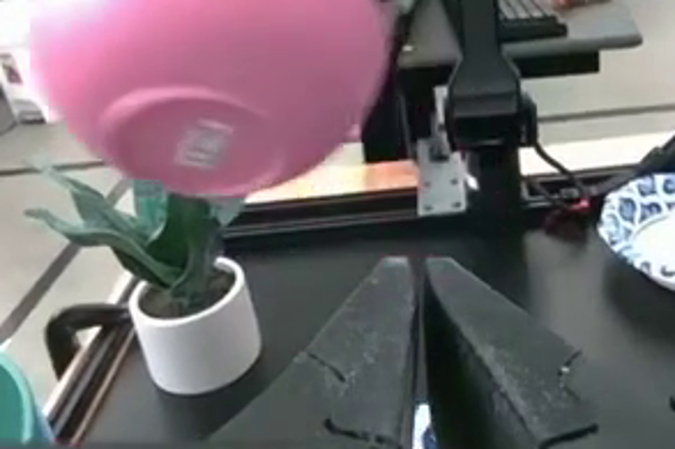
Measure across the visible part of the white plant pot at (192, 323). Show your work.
Physical size: about 9.6 cm
Edge pixels: (141, 349), (254, 311)
Size in the image = sqrt((254 - 141)^2 + (349 - 311)^2) = 119 px
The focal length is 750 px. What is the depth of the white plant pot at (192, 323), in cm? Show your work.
Distance = focal length * physical size / size in the image = 750 * 9.6 / 119 = 60.5 cm
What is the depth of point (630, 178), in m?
0.764
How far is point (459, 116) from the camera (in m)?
0.717
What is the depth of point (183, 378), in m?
0.609
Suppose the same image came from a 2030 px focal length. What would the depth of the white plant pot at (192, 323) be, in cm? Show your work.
Distance = focal length * physical size / size in the image = 2030 * 9.6 / 119 = 163.8 cm
